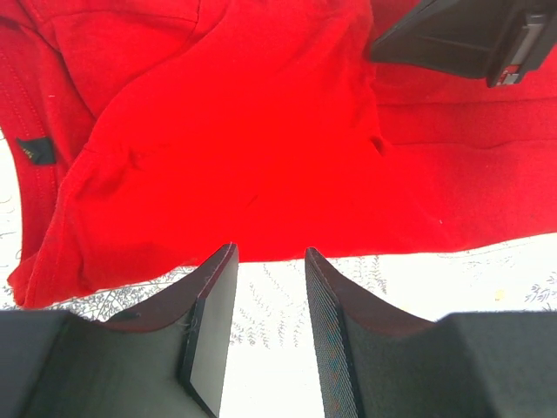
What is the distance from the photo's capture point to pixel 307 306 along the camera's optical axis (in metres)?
0.29

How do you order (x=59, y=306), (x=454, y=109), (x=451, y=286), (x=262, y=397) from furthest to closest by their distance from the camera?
1. (x=451, y=286)
2. (x=454, y=109)
3. (x=262, y=397)
4. (x=59, y=306)

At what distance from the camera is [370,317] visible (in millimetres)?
73

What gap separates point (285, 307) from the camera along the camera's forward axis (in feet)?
0.92

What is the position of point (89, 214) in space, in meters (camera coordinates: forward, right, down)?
(0.184, -0.099, 0.001)

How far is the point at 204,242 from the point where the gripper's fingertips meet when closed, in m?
0.08

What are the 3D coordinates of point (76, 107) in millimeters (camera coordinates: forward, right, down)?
(205, -119, -64)

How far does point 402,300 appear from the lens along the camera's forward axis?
12.82 inches

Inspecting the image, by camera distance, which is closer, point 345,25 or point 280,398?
point 345,25

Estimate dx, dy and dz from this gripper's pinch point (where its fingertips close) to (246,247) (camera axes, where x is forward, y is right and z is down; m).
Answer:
(0.097, -0.017, 0.008)

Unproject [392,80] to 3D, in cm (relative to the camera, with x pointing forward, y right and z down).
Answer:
(28.6, 10.2, -11.1)

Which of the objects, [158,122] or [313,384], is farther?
[313,384]

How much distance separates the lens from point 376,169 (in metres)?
0.27

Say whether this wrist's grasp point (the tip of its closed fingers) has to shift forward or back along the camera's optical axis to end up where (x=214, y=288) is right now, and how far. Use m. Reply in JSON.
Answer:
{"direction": "back", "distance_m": 0.052}

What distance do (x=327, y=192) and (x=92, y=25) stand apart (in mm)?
190

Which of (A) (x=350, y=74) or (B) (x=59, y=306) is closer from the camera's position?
(B) (x=59, y=306)

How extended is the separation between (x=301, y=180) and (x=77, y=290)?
16.2cm

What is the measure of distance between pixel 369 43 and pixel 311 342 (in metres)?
0.25

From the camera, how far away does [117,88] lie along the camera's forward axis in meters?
0.21

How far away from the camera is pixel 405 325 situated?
0.225ft

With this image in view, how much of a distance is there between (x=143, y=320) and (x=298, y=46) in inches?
8.96

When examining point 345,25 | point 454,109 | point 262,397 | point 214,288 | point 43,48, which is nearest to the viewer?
point 214,288

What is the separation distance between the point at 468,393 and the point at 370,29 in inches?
11.04

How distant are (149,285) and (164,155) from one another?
0.09 metres

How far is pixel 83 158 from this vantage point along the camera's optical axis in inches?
7.50

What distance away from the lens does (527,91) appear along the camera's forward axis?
0.35 metres

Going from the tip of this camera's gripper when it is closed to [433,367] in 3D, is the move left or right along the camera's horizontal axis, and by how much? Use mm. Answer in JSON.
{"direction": "right", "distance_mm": 19}
